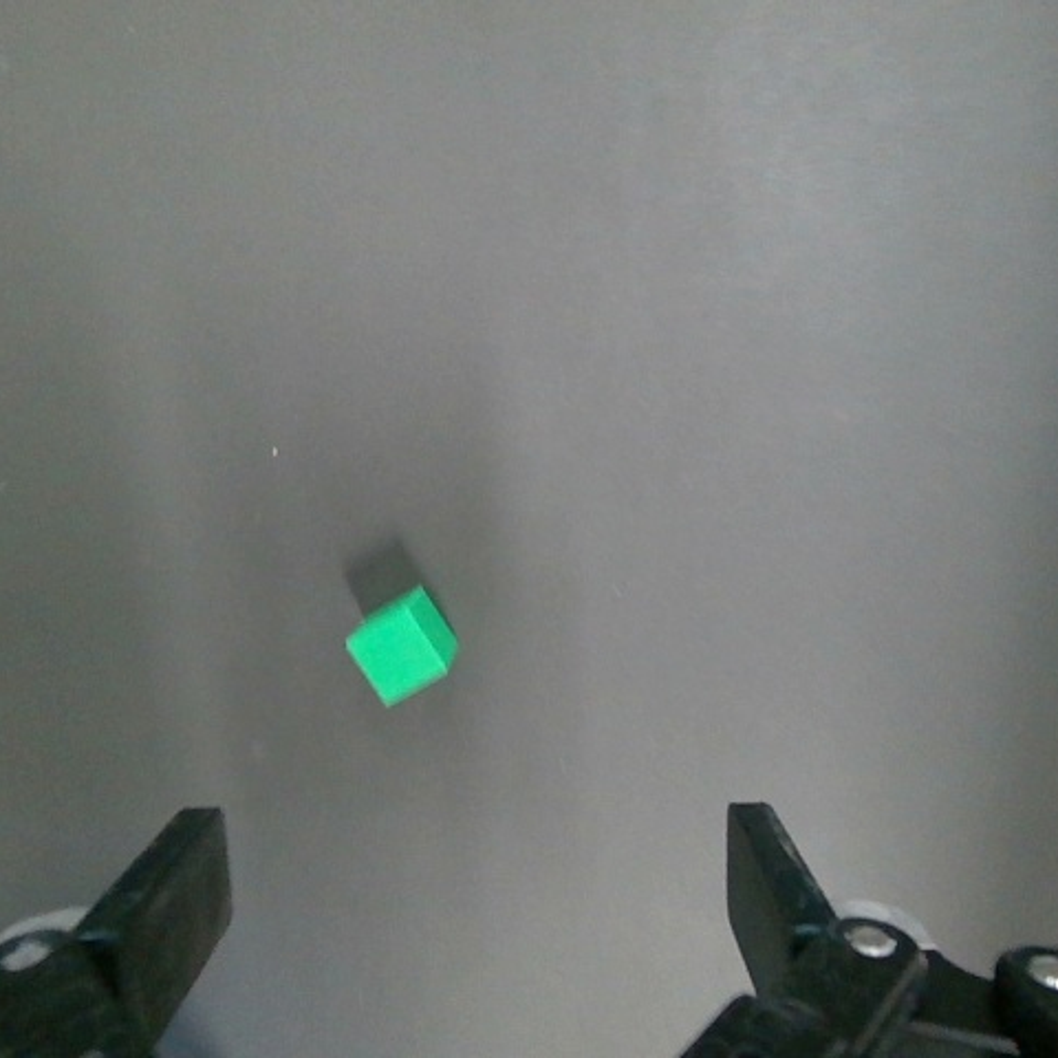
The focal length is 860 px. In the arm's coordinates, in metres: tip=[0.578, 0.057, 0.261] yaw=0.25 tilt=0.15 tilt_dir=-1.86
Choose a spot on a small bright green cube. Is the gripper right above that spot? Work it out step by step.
Small bright green cube: at (402, 649)
Going straight down, the gripper lands at: (552, 551)
Offset right in the picture ≈ -0.070 m
Offset up in the picture ≈ -0.040 m
Picture right, in the arm's axes = (cos(yaw), sin(yaw)) = (cos(0.25), sin(0.25)) = (0.969, 0.247)
Picture up, in the arm's axes = (-sin(yaw), cos(yaw)) = (-0.247, 0.969)
Move = offset right × picture right + offset up × picture up = -0.070 × (0.969, 0.247) + (-0.040) × (-0.247, 0.969) = (-0.058, -0.056) m
Target = tip + move = (0.578, 0.057) + (-0.058, -0.056) = (0.520, 0.001) m
Distance to move = √((-0.058)² + (-0.056)²) = 0.081 m
Lined up (within 0.02 m)? 0.081 ≥ 0.02, so no
